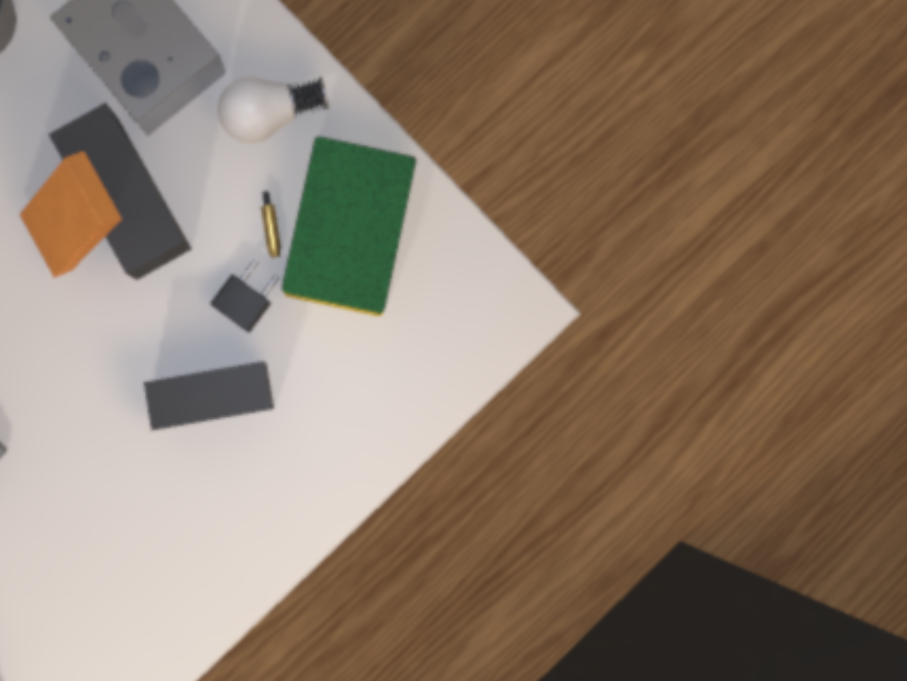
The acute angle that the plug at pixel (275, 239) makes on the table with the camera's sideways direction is 81 degrees.
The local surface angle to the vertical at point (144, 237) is 90 degrees.
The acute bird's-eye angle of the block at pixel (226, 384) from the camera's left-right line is 10 degrees.
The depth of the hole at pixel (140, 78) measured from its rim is 2 inches.
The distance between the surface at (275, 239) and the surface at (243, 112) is 4 inches.
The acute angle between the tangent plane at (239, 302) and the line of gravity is 90 degrees.
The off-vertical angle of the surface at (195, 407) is 90 degrees.
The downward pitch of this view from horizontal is 85 degrees.
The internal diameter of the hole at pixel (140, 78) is 1 inch.
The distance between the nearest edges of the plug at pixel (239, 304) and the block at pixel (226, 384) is 1 inch.
